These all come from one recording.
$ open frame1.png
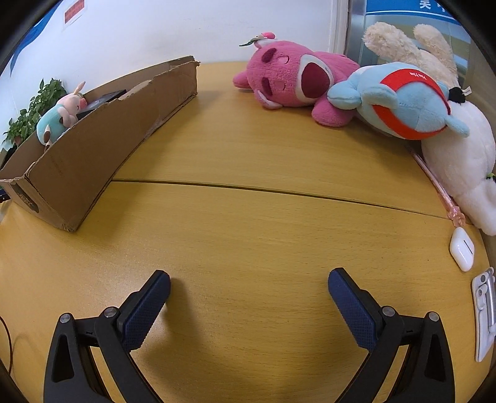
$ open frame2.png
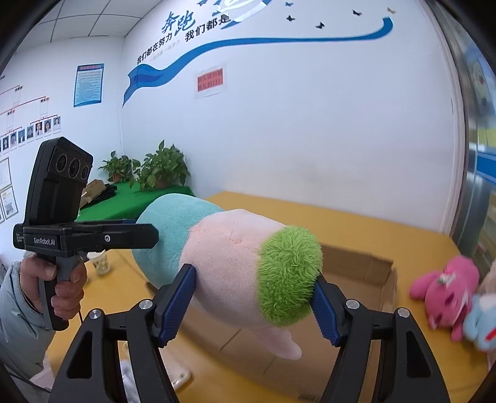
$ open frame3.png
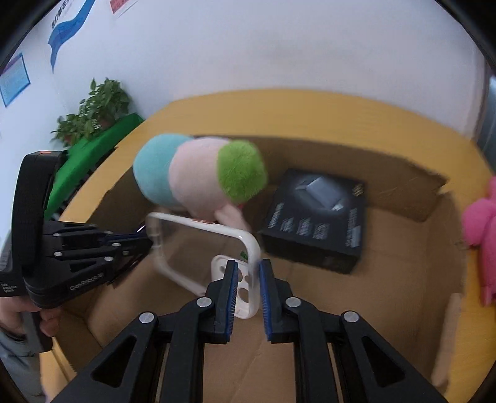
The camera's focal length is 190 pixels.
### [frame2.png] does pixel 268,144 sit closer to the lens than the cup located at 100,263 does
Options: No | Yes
No

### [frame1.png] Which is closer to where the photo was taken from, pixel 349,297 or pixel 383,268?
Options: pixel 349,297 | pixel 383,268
pixel 349,297

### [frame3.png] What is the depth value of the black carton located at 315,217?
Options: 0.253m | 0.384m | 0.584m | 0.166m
0.166m

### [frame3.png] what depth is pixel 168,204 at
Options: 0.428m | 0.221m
0.221m

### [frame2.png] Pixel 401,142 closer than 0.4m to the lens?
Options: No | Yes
No

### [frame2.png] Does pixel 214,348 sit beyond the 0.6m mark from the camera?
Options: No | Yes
No

